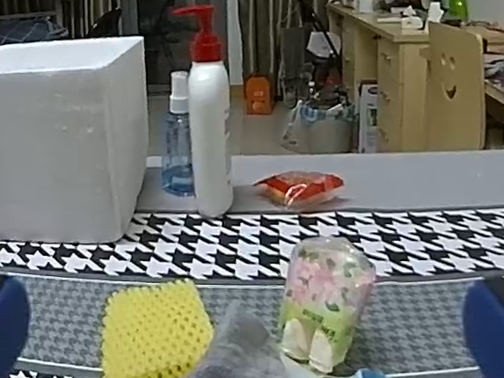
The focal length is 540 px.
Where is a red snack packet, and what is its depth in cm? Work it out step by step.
Pixel: (299, 187)
Edge pixels: (260, 194), (342, 181)
Size in pixels = √((342 − 260)² + (194 − 181)²) = 83 px
Actual size ≈ 8.4 cm
Depth = focal length × actual size ÷ size in pixels = 540 × 8.4 ÷ 83 = 54.7 cm
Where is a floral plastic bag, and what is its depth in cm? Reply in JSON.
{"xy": [325, 299], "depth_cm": 29.6}
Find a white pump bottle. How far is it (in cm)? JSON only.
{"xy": [211, 117], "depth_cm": 48.3}
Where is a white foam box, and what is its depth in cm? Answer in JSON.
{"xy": [44, 139], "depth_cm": 43.0}
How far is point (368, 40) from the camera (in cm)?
271.2
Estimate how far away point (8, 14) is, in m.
3.85
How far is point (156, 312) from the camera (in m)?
0.32
